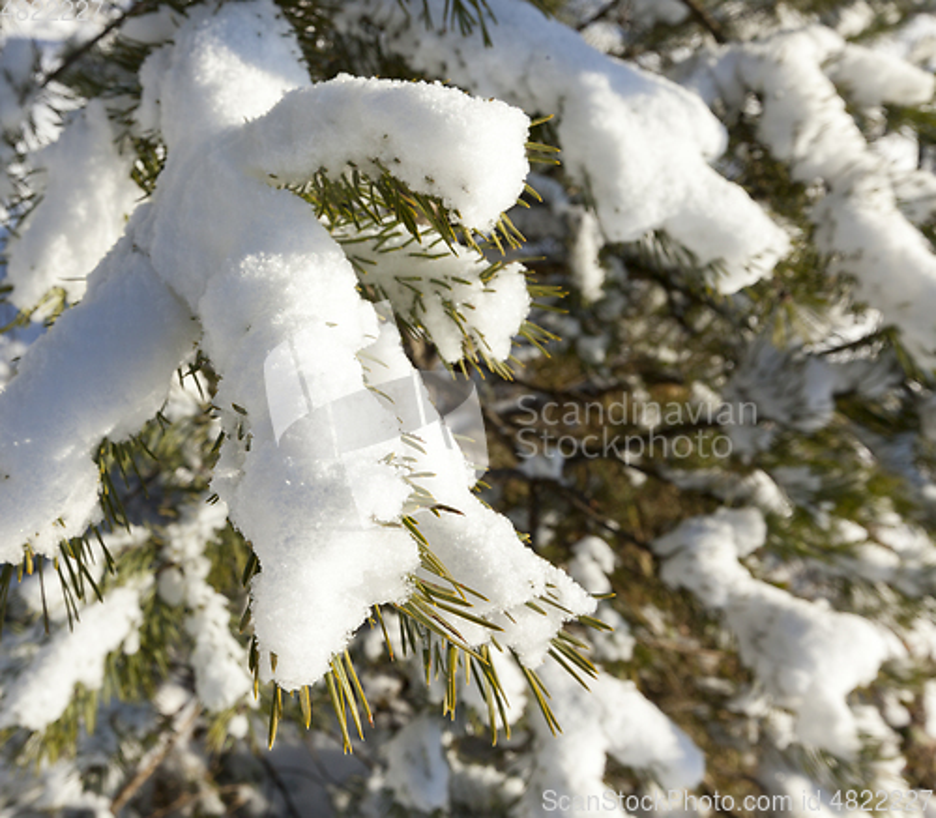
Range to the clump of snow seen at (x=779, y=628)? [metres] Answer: 0.624
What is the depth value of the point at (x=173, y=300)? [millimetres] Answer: 273
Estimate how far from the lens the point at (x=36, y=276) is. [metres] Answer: 0.385
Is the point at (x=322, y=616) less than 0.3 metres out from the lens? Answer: yes
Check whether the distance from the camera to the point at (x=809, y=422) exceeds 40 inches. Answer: no
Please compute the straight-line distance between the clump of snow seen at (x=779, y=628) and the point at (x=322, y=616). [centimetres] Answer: 55.6
